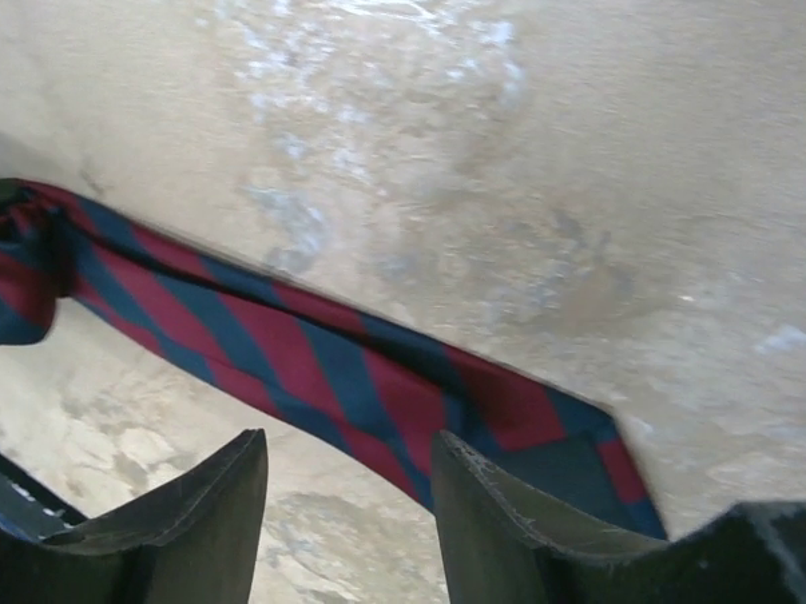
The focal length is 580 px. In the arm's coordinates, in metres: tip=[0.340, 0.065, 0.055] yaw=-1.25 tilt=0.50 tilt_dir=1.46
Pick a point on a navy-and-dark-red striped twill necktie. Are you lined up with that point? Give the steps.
Navy-and-dark-red striped twill necktie: at (353, 377)
Going straight down, the gripper lands at: (410, 338)
Gap right in the picture ≈ -0.018 m
Gap up in the picture ≈ -0.018 m
Picture right, in the arm's axes = (cos(yaw), sin(yaw)) = (cos(-1.25), sin(-1.25)) = (0.315, -0.949)
Picture up, in the arm's axes = (-sin(yaw), cos(yaw)) = (0.949, 0.315)
Move = gap right * picture right + gap up * picture up = -0.018 * (0.315, -0.949) + (-0.018) * (0.949, 0.315) = (-0.023, 0.011) m
New position = tip + move = (0.340, 0.065) + (-0.023, 0.011) = (0.317, 0.076) m
Distance to move = sqrt((-0.023)^2 + 0.011^2) = 0.025 m
Lined up (within 0.02 m)? 0.025 >= 0.02, so no
